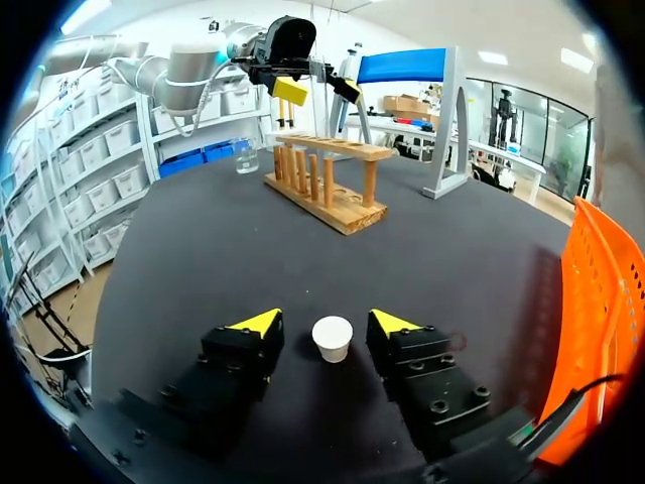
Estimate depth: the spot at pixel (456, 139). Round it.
About 143 centimetres from the camera.
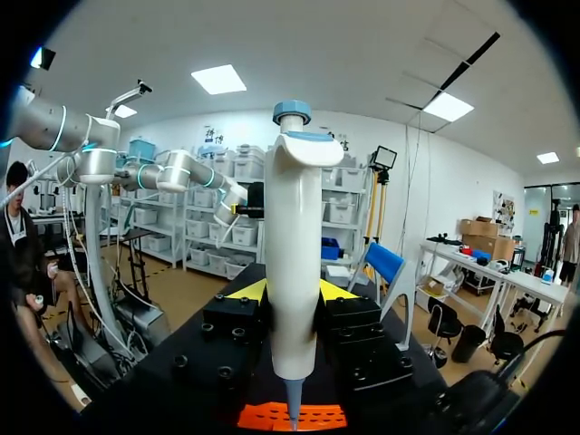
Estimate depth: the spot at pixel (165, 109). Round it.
About 254 centimetres from the camera.
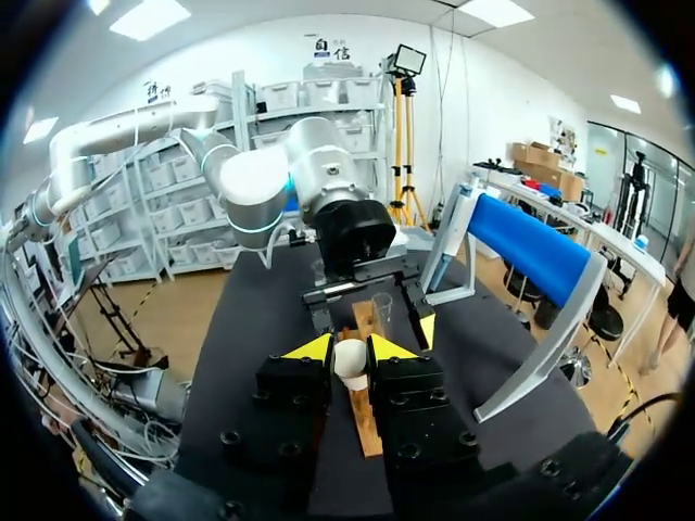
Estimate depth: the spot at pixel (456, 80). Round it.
About 194 centimetres from the camera.
